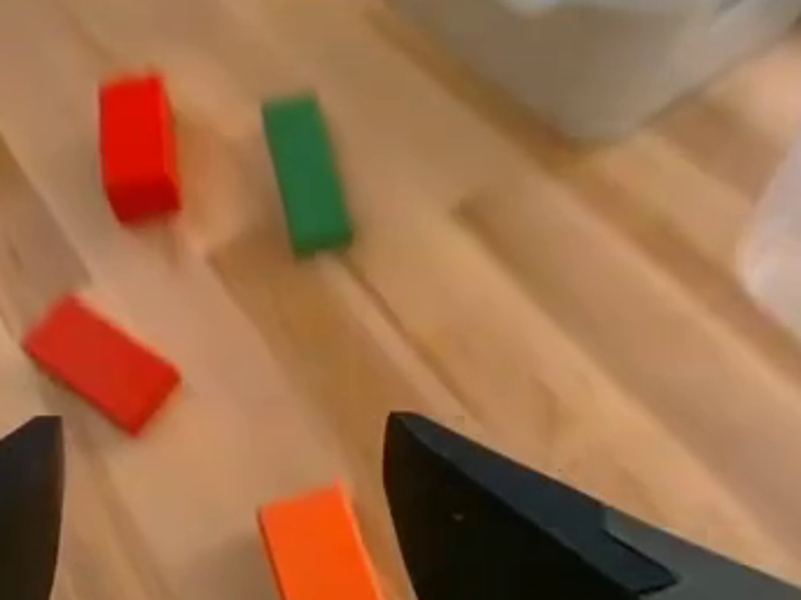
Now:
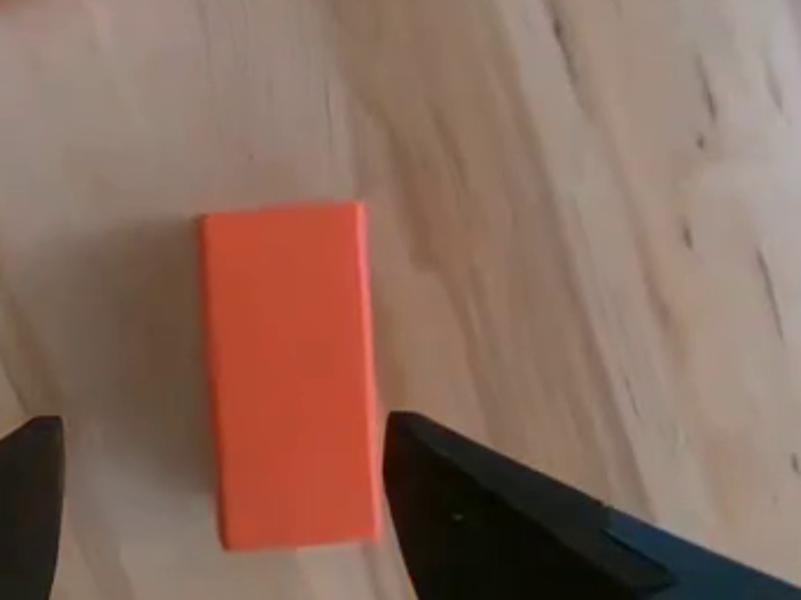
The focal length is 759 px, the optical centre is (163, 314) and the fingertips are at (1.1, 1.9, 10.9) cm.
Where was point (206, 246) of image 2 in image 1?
[264, 524]
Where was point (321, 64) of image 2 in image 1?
[321, 430]
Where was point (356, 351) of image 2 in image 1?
[359, 565]
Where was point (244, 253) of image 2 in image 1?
[283, 524]
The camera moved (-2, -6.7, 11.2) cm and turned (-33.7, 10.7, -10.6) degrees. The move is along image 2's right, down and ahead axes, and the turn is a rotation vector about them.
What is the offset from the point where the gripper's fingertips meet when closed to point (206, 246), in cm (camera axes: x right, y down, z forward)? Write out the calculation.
Same point in image 1: (264, 524)
Lens distortion: small
Without the rotation = (264, 524) rotated by (33.7, -10.7, 10.6) degrees = (121, 67)
Shift in y = 67 - 246 = -179 px
Pixels from centre = 67 - 314 = -247 px
Depth = (focal length * move down - pixels from centre * move ahead) / shift = (759 * (-6.7) - (-247) * 11.2) / (-179) = (-5085.3 - (-2766.4)) / (-179) = -2318.9 / (-179) = 13.0 cm
Right of the camera = (x - centre x) * depth / focal length = (206 - 163) * 13.0 / 759 = 0.7 cm
Down from the camera = (y - centre y) * depth / focal length = (246 - 314) * 13.0 / 759 = -1.2 cm
Offset = (right, down, depth) - fingertips = (0.7, -1.2, 13.0) - (1.1, 1.9, 10.9) = (-0.4, -3.1, 2.1) cm
Is that point where the fingertips would close? no
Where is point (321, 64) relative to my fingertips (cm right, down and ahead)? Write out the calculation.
Same point in image 1: (321, 430)
Lens distortion: small
Without the rotation = (321, 430) rotated by (33.7, -10.7, 10.6) degrees = (199, -20)
Shift in x = 199 - 321 = -122 px
Pixels from centre = 199 - 163 = 36 px
Depth = (focal length * move right - pixels from centre * move ahead) / shift = (759 * (-2) - 36 * 11.2) / (-122) = (-1518 - 403.2) / (-122) = -1921.2 / (-122) = 15.7 cm
Right of the camera = (x - centre x) * depth / focal length = (321 - 163) * 15.7 / 759 = 3.3 cm
Down from the camera = (y - centre y) * depth / focal length = (64 - 314) * 15.7 / 759 = -5.2 cm
Offset = (right, down, depth) - fingertips = (3.3, -5.2, 15.7) - (1.1, 1.9, 10.9) = (2.2, -7.1, 4.8) cm
Is that point where the fingertips would close? no
